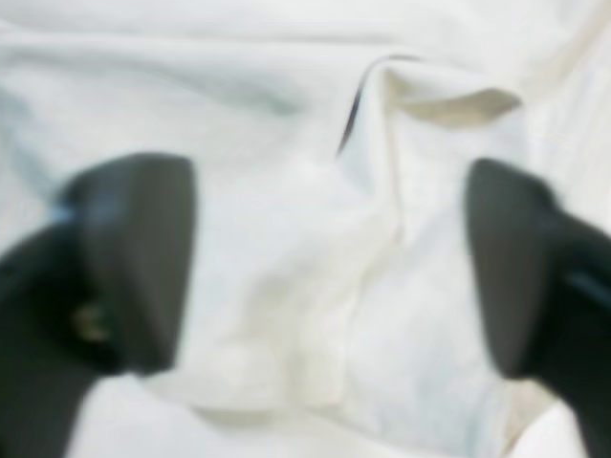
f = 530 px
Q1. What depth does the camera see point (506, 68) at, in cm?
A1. 18.0 centimetres

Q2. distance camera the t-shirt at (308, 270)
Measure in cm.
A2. 16.7 centimetres

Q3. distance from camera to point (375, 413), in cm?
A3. 17.7 centimetres

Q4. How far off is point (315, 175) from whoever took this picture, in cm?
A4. 17.3 centimetres

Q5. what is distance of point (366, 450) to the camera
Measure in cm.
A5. 19.3 centimetres

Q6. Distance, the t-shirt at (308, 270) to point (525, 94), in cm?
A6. 9.9 centimetres

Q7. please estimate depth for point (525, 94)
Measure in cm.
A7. 18.2 centimetres

